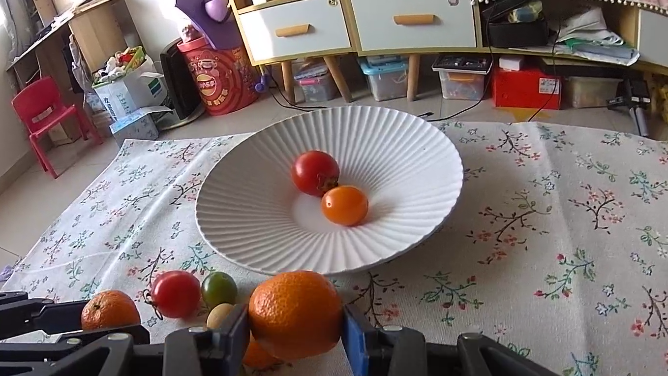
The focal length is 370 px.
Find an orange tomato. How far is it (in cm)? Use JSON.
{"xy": [345, 206], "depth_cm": 26.3}
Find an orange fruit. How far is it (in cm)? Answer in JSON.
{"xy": [295, 310], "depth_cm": 12.4}
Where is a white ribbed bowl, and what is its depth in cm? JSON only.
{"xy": [254, 217], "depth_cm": 29.3}
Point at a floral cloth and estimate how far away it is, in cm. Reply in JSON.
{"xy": [561, 252], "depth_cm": 19.9}
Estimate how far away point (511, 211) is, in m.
0.243
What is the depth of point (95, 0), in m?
1.346
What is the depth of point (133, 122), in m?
1.399
